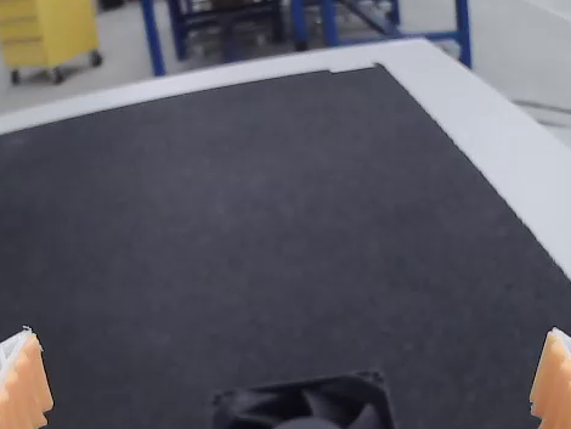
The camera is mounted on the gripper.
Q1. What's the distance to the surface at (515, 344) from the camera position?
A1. 0.393 m

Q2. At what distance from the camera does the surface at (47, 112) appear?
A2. 1.057 m

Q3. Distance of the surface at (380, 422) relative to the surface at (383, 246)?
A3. 0.221 m

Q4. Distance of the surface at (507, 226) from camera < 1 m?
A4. Yes

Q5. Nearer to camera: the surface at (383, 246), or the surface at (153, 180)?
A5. The surface at (383, 246)

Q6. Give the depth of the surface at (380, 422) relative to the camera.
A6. 0.319 m

